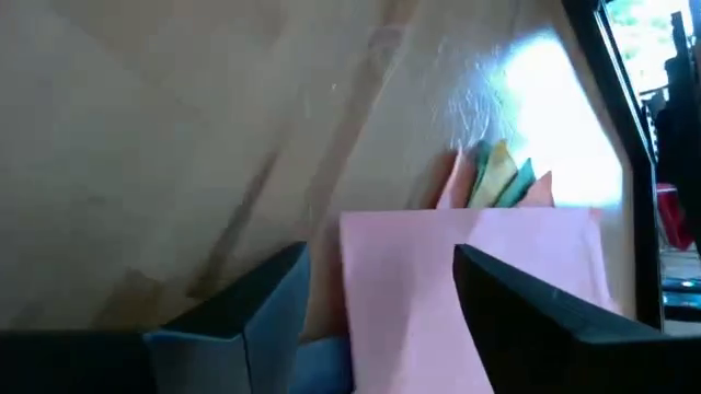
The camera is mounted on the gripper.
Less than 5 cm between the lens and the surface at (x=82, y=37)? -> no
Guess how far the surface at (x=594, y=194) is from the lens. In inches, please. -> 13.1
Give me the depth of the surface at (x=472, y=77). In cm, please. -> 19.0
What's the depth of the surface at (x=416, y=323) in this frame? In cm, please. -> 13.6
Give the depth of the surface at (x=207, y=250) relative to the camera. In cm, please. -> 8.9
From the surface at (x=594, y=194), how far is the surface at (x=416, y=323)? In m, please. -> 0.287
